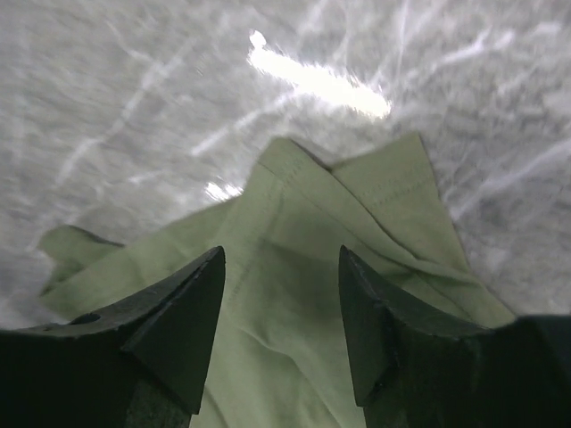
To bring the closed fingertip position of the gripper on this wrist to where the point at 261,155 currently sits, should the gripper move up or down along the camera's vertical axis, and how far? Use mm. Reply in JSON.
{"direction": "up", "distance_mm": 47}

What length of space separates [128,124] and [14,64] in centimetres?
8.6

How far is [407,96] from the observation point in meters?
0.152

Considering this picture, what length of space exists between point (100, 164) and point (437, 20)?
0.192 m

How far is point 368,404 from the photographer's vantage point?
90mm

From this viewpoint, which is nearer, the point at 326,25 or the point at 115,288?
the point at 326,25

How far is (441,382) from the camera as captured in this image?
52 mm

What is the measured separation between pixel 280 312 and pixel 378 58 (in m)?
0.128

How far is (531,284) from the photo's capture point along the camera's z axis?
15.4 cm

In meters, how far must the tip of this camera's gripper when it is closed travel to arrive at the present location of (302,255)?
0.027

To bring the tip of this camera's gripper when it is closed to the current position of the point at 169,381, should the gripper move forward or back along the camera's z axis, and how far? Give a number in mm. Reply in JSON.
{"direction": "back", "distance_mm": 64}

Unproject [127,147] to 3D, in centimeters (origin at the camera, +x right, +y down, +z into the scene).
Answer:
(-9.4, -3.7, 19.8)

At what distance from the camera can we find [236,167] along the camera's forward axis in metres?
0.182

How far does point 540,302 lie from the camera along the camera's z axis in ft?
0.507

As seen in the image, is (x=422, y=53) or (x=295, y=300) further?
(x=295, y=300)

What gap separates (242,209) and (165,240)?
5.4 cm

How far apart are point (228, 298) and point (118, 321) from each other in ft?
0.375

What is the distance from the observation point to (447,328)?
6.7cm

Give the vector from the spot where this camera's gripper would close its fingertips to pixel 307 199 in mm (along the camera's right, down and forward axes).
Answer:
(12, -25, 19)

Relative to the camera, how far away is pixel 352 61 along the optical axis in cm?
15.5

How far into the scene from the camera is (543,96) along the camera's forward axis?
13.8 cm

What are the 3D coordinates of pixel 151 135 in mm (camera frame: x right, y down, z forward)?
(-78, -42, 192)

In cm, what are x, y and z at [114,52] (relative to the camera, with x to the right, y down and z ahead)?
(-9.6, -8.6, 18.8)

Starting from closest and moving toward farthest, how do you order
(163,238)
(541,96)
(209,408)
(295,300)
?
(541,96) → (295,300) → (163,238) → (209,408)

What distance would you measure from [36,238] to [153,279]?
0.099 metres

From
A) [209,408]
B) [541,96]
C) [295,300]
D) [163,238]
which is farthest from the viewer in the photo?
[209,408]

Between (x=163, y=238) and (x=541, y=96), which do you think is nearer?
(x=541, y=96)
